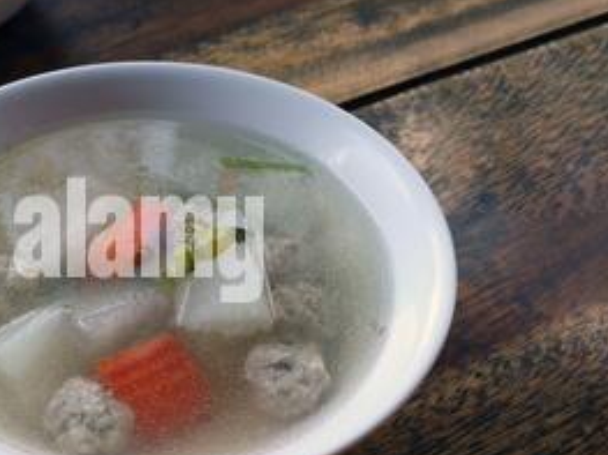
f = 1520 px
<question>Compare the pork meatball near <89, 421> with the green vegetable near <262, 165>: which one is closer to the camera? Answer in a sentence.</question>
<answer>I'd say the pork meatball.</answer>
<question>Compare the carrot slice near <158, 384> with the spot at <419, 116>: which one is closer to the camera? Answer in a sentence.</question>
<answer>I'd say the carrot slice near <158, 384>.</answer>
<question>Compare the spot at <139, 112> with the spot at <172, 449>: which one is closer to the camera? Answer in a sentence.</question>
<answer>I'd say the spot at <172, 449>.</answer>
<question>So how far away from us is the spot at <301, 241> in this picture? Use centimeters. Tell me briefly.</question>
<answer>54.7 centimeters or so.</answer>
